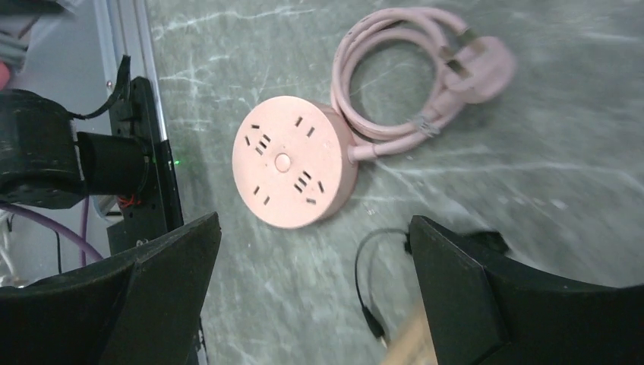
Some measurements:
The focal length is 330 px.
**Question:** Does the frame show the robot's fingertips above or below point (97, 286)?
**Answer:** In the frame, the robot's fingertips are above point (97, 286).

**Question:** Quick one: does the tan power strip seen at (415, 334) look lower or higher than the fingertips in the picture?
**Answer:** The tan power strip seen at (415, 334) is lower in the picture.

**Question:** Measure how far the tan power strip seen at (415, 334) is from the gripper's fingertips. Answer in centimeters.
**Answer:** 8.6 centimeters away.

